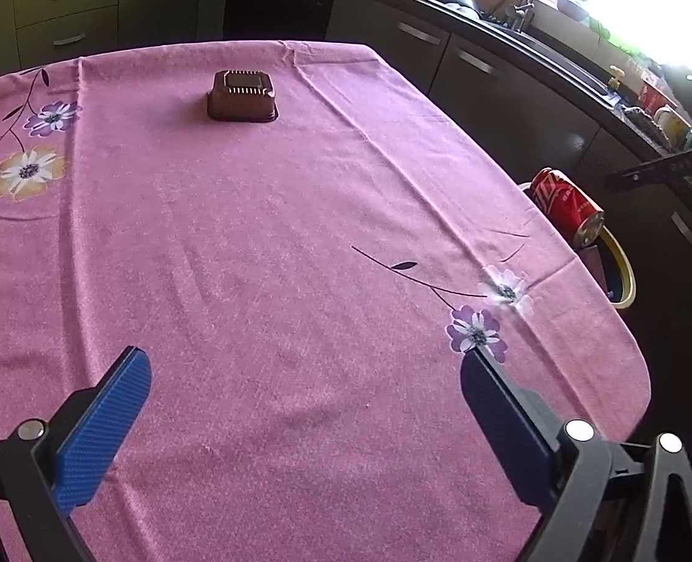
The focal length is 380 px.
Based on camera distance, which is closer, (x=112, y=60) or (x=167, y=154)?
(x=167, y=154)

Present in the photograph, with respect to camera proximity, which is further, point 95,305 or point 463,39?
point 463,39

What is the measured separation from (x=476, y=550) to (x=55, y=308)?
10.47 inches

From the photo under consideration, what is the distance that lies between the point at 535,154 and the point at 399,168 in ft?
1.92

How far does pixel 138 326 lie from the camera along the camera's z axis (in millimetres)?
181

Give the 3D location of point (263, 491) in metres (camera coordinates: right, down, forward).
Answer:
(-0.035, 0.098, 0.152)

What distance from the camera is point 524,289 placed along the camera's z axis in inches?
11.20

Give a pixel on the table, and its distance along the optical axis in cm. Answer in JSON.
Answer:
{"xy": [247, 274], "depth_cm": 22.3}

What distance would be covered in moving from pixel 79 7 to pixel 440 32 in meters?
1.42

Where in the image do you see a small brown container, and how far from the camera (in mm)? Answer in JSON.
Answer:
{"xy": [243, 97], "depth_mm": 310}

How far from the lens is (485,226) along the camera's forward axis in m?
0.32

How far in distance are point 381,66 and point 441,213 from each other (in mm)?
308

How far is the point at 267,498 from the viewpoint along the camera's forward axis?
150 millimetres

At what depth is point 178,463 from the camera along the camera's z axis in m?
0.15

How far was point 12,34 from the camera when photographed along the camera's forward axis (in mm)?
798

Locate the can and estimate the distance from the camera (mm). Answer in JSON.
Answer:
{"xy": [567, 207], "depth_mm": 431}

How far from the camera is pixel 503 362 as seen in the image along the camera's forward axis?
0.770ft

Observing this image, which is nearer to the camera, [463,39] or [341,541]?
[341,541]

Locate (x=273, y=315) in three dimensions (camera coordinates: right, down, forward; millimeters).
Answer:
(-41, 20, 211)

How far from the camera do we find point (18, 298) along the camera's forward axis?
0.16 meters
